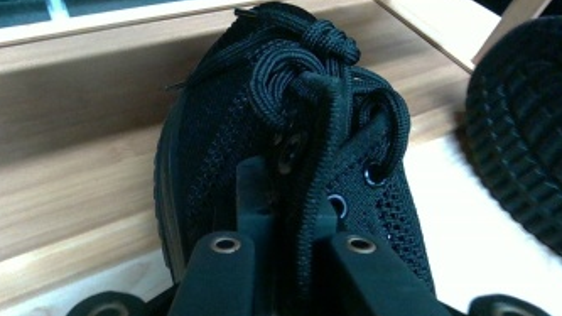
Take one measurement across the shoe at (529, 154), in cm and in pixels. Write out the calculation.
True span ≈ 13.0 cm
Endpoints: (529, 22), (529, 230)
Span in pixels = 230 − 22 = 208 px
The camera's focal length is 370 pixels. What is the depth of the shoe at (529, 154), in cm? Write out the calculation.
Distance = focal length × true span / span in pixels = 370 × 13.0 / 208 = 23.1 cm
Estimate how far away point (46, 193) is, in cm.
20.7
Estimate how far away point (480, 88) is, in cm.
25.5
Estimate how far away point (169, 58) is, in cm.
29.5
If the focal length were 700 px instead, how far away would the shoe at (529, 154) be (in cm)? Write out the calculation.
Distance = focal length × true span / span in pixels = 700 × 13.0 / 208 = 43.8 cm
